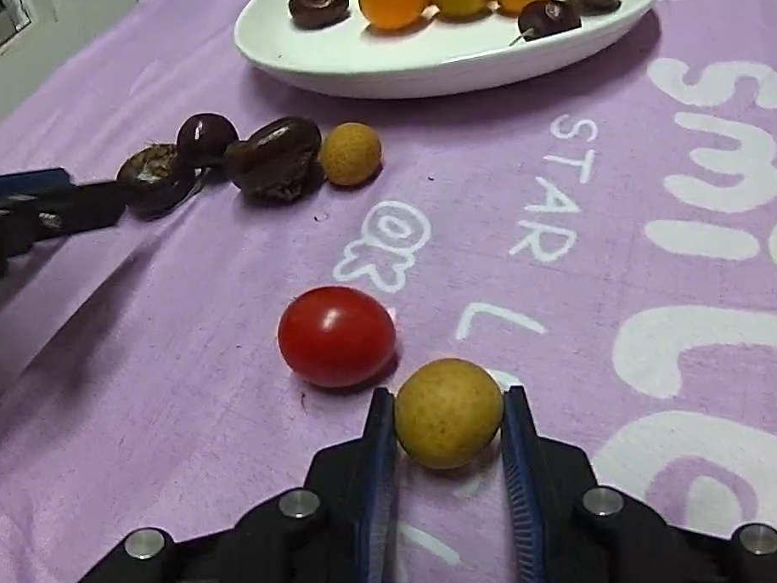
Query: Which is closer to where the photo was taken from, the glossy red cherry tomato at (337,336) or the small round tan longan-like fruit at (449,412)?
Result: That would be the small round tan longan-like fruit.
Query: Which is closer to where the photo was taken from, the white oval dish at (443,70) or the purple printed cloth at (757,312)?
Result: That would be the purple printed cloth.
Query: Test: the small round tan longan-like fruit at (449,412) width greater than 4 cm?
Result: No.
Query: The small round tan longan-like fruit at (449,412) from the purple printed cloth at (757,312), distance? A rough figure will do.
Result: My estimate is 10 cm.
